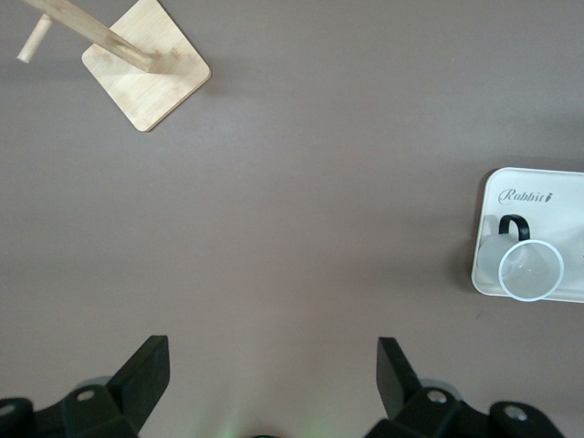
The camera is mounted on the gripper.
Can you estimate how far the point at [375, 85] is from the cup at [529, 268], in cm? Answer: 40.8 cm
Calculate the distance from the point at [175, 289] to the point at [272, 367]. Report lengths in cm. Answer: 23.1 cm
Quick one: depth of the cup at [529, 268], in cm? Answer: 60.1 cm
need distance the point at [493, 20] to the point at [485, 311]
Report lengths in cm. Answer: 48.5 cm
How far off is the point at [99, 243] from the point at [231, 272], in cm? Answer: 24.7 cm
